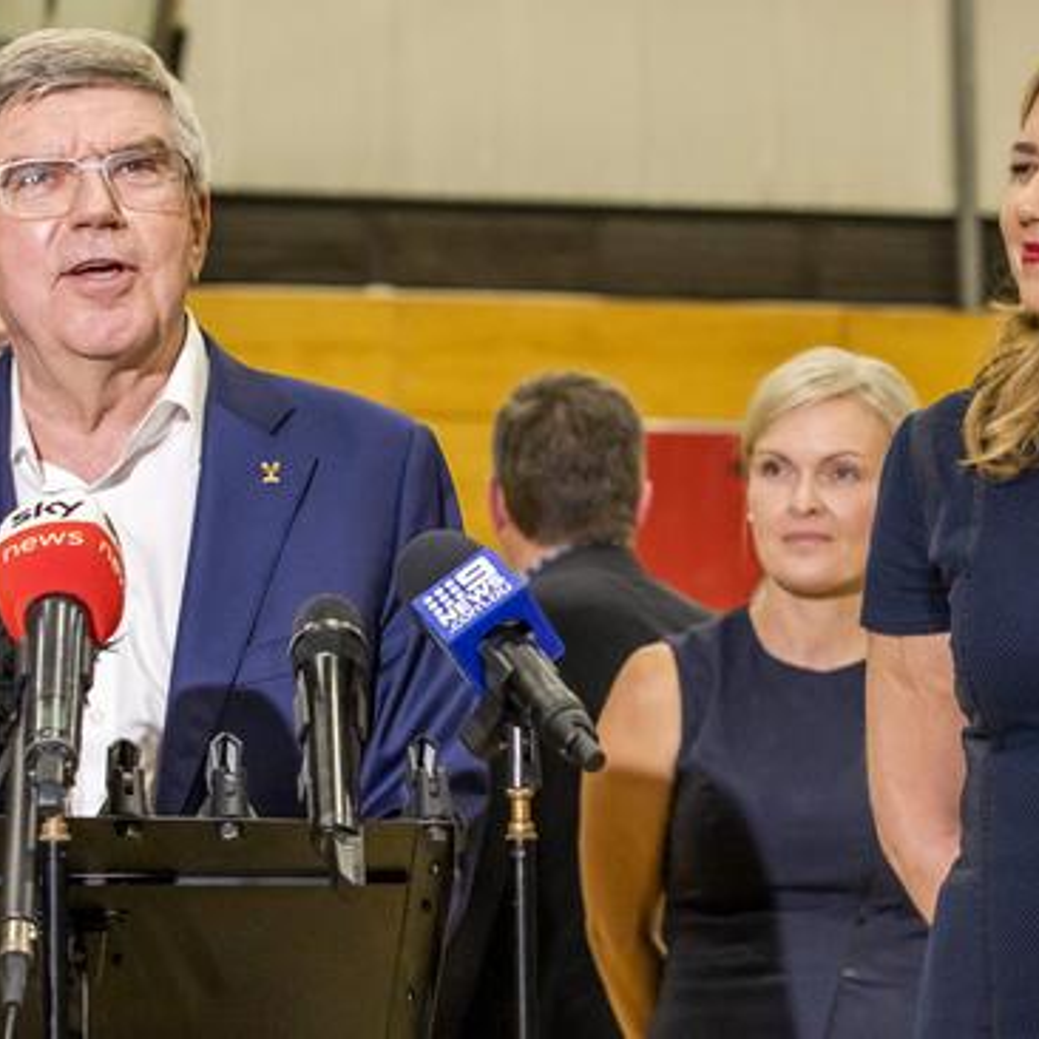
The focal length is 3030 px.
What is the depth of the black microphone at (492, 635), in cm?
266.2
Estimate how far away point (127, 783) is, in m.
2.703
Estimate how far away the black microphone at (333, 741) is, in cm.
252.5
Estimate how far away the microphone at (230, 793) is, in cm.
276.2
